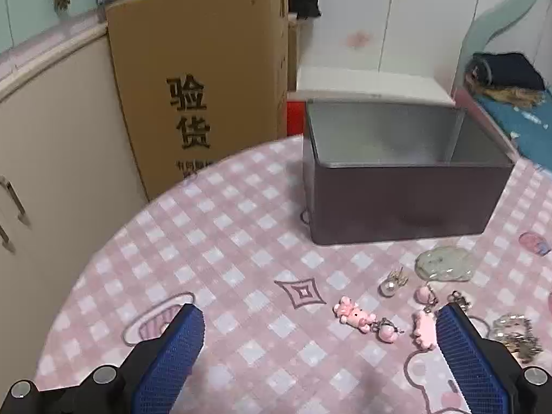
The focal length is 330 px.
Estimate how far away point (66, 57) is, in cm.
52.4
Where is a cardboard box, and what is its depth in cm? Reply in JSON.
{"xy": [200, 57], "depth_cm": 70.3}
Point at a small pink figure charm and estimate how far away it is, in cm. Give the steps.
Location: (347, 308)
Edges: (335, 304), (371, 326)
Size in pixels = √((371 − 335)² + (326 − 304)²) = 42 px
Actual size ≈ 2.5 cm
Depth = focal length × actual size ÷ size in pixels = 330 × 2.5 ÷ 42 = 19.6 cm
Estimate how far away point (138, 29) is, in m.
0.63
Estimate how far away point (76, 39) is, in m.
0.57
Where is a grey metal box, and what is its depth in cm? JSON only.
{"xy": [389, 172], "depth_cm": 19.6}
